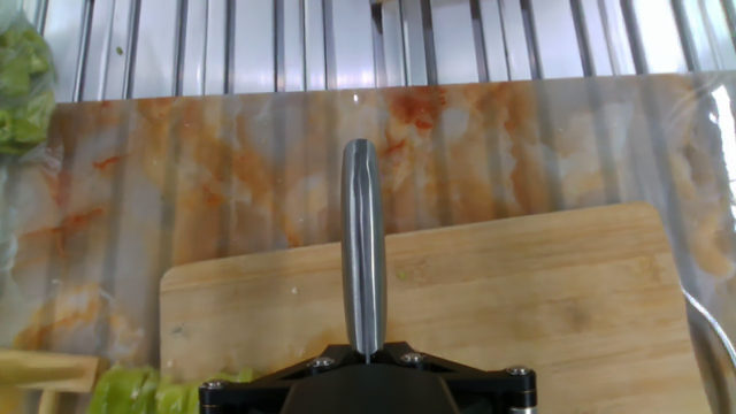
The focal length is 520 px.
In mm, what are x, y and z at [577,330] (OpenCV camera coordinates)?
(131, 74, 333)

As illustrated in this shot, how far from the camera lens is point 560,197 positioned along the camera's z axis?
1.236 ft

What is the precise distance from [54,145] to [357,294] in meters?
0.350

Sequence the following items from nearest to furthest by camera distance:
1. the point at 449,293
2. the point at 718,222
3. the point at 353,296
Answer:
the point at 353,296 → the point at 449,293 → the point at 718,222

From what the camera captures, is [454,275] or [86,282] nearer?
[454,275]

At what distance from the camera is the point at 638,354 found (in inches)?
12.89

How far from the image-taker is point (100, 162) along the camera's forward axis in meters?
0.398

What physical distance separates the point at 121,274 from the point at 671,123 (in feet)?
1.372

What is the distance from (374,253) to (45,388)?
10.92 inches

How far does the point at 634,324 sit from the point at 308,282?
0.695 feet

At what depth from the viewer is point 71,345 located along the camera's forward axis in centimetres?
35.9

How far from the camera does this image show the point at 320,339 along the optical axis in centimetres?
33.7

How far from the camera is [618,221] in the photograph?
1.157 ft

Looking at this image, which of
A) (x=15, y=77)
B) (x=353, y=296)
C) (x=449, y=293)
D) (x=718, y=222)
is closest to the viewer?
(x=353, y=296)

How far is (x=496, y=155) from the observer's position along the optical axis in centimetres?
38.9

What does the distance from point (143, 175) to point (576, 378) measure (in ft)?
1.099

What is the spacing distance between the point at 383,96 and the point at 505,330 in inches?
7.78

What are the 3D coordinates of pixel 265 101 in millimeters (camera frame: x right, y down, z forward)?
(-84, -88, 408)

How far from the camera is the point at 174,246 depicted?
0.377 m

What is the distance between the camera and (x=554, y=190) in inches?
14.92

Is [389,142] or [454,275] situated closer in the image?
[454,275]

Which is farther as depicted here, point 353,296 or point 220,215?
point 220,215

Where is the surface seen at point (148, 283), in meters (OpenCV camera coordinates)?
(-0.158, 0.049, 0.370)
